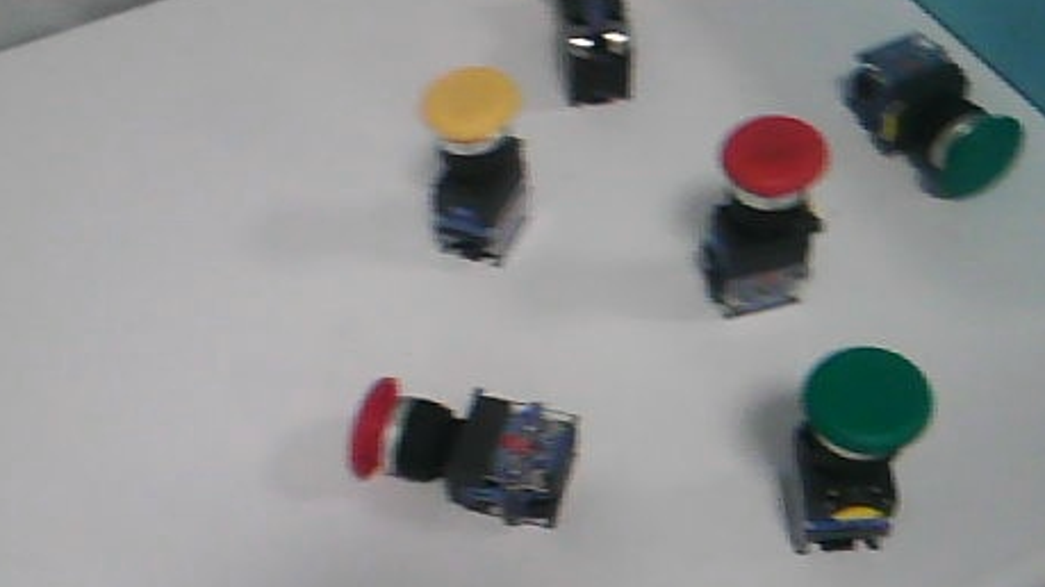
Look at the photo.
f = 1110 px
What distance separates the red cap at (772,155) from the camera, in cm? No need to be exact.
39

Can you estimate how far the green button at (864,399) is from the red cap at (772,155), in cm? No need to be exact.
11

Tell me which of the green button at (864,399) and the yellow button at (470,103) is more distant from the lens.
yellow button

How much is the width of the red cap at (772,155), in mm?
36

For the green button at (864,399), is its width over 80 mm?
No.

